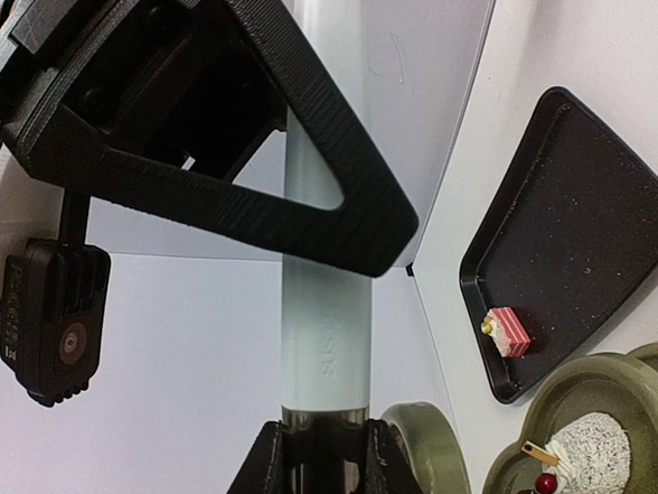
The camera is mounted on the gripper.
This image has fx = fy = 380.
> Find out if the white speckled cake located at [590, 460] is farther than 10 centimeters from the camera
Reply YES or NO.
YES
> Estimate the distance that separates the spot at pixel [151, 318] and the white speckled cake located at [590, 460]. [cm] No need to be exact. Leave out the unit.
75
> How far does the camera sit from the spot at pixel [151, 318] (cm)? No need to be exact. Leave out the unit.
71
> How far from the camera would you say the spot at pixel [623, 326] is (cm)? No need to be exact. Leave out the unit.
27
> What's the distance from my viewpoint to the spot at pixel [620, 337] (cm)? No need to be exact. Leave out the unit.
28
